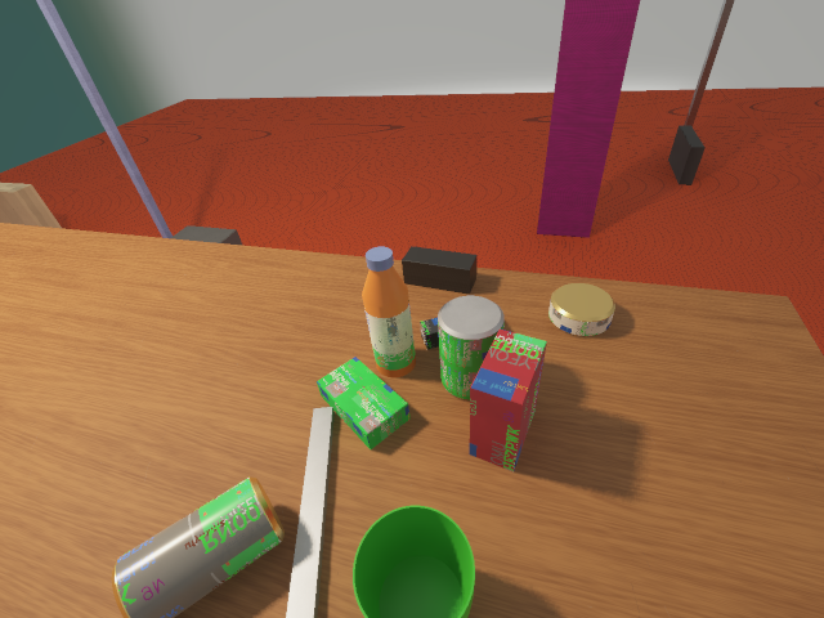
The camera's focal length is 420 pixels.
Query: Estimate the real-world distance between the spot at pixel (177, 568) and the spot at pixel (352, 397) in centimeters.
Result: about 22.1 cm
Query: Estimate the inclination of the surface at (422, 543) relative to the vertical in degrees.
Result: about 9 deg
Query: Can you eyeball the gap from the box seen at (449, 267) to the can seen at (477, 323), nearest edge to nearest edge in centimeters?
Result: about 13.8 cm
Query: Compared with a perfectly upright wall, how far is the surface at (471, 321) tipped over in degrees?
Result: about 90 deg
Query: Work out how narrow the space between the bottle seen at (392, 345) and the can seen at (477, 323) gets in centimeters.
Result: about 3.9 cm
